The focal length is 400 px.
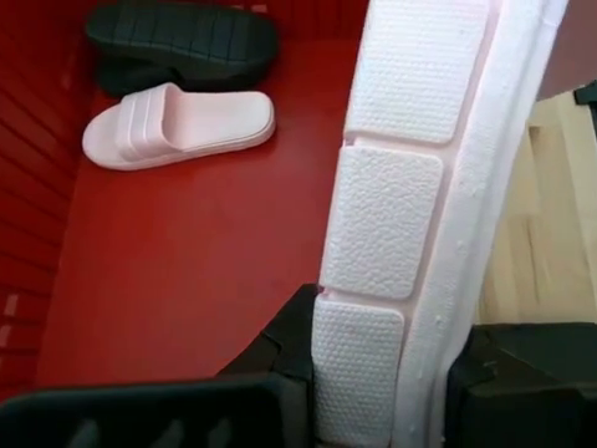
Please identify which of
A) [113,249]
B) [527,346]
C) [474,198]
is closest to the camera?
[474,198]

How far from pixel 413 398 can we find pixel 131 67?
0.581m

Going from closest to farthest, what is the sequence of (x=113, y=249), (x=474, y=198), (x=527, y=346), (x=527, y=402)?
(x=527, y=402)
(x=474, y=198)
(x=527, y=346)
(x=113, y=249)

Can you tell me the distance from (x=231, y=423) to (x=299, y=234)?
47.3cm

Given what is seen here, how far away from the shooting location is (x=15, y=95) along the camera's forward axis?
1.486 ft

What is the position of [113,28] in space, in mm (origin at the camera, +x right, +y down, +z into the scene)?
(-230, -245, 515)

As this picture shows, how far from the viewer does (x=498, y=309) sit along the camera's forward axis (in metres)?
0.480

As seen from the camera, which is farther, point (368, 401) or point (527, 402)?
point (368, 401)

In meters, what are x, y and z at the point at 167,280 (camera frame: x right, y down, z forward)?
(-0.160, 0.069, 0.501)

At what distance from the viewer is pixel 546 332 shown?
433 millimetres

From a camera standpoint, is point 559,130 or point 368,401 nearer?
point 368,401

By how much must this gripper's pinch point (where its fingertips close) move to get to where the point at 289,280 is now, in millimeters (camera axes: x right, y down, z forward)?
(-26, 48, 381)

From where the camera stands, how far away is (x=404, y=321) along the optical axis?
69 mm

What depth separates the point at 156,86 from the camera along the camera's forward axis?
0.554m

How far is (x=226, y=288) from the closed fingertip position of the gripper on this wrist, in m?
0.401

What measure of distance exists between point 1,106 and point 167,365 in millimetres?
328

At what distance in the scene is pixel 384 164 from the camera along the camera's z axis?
0.070 metres

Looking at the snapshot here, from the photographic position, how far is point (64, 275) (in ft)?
1.678

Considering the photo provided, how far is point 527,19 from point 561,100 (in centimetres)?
62.6

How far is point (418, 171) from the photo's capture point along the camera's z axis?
6.8cm

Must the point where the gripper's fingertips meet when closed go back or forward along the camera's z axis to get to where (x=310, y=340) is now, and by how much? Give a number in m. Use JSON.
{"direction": "back", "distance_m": 0.037}

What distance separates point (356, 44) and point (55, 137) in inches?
16.91

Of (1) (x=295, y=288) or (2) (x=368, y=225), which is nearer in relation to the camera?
(2) (x=368, y=225)

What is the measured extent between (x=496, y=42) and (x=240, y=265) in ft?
1.496

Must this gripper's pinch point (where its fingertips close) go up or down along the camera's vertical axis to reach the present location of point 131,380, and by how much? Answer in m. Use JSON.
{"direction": "down", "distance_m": 0.158}

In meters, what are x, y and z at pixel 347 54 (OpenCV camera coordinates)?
(0.074, -0.251, 0.595)

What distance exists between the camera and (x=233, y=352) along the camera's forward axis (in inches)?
18.34
